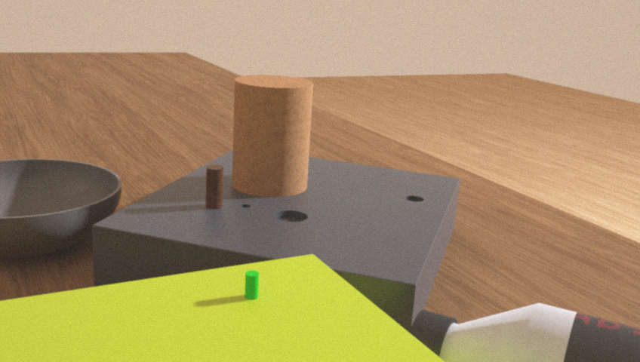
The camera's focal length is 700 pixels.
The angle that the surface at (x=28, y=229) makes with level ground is 78 degrees.
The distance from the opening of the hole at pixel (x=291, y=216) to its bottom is 0.2 inches.
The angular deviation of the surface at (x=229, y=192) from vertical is 90 degrees.
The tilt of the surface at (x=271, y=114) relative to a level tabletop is 90 degrees.
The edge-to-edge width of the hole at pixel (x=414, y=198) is 0.5 inches.
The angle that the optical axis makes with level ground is 17 degrees.
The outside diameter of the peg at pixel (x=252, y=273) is 0.2 inches.
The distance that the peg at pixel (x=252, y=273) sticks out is 0.4 inches.
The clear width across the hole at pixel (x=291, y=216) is 0.7 inches.
